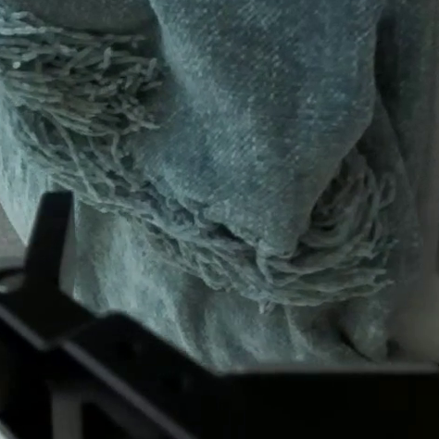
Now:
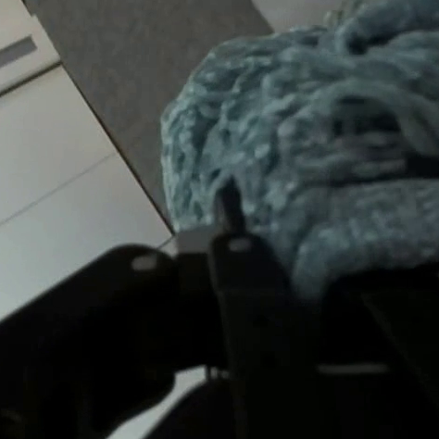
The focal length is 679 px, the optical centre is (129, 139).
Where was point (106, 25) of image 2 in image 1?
out of view
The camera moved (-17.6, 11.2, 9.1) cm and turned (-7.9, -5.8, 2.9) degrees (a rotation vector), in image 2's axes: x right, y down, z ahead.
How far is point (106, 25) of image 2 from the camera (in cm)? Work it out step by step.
Same point in image 1: out of view, so can't triangulate
Estimated depth: about 120.3 cm
